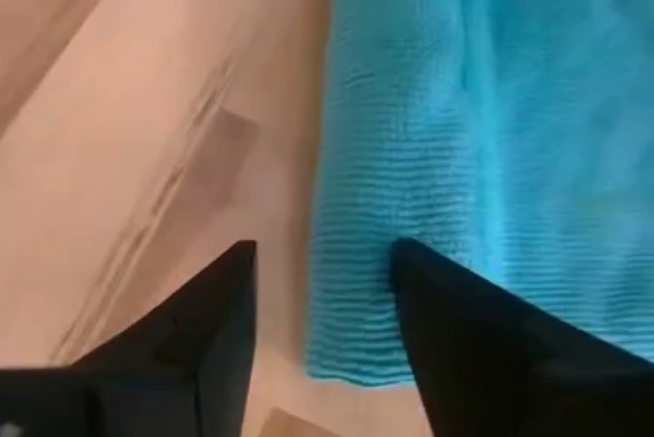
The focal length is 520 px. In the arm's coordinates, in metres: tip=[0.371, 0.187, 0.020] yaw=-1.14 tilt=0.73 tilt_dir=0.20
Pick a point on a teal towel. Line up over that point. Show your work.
Teal towel: pixel (553, 113)
Spot straight below the gripper: (322, 264)
Error right in the image ~ 0.070 m
Error up in the image ~ 0.046 m
Image right, in the arm's axes = (cos(yaw), sin(yaw)) = (cos(-1.14), sin(-1.14)) = (0.418, -0.909)
Image up, in the arm's axes = (-sin(yaw), cos(yaw)) = (0.909, 0.418)
Move = error right * image right + error up * image up = 0.070 * (0.418, -0.909) + 0.046 * (0.909, 0.418) = (0.071, -0.044) m
New position = tip + move = (0.371, 0.187) + (0.071, -0.044) = (0.442, 0.143) m
Length of the move = sqrt(0.071**2 + (-0.044)**2) = 0.084 m
Lined up before moving (within 0.02 m)? 0.084 >= 0.02, so no
